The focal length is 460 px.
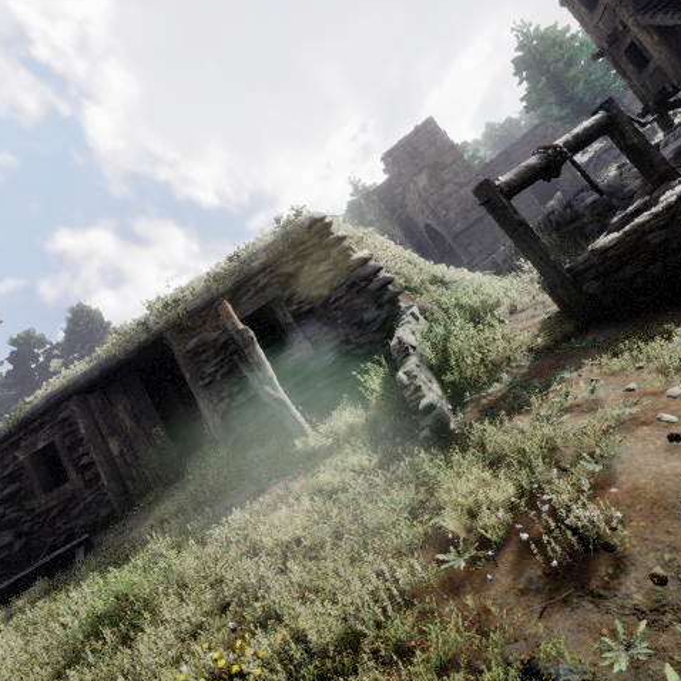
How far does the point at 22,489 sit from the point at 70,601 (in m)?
5.37

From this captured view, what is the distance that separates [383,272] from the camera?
750 cm

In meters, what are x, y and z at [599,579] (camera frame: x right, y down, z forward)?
(1.17, 1.08, 2.25)

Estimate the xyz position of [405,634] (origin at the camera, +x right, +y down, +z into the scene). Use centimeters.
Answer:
(32, 150, 249)

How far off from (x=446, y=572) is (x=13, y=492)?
977cm

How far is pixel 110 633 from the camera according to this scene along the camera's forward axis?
161 inches

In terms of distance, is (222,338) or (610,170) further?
(610,170)

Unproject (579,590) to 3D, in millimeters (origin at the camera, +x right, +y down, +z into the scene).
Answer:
(1083, 1131, 2250)

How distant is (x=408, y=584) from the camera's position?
2818mm

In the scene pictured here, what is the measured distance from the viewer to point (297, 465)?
5.79m

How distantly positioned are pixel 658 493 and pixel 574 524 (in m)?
0.44

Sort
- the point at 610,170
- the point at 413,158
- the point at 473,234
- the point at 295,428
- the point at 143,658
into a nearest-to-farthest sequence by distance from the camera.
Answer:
the point at 143,658 < the point at 295,428 < the point at 473,234 < the point at 610,170 < the point at 413,158

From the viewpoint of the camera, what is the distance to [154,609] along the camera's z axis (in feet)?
13.2

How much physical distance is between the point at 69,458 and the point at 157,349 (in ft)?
9.34

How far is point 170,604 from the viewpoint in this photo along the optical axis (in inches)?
155

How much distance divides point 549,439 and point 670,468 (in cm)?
84

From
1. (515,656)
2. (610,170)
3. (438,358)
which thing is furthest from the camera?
(610,170)

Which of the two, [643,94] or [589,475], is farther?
[643,94]

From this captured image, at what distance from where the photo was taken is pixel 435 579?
2.72 meters

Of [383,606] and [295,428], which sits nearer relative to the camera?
[383,606]

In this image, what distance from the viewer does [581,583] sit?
227 centimetres

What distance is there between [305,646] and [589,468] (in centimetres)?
201

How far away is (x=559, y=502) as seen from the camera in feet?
8.91
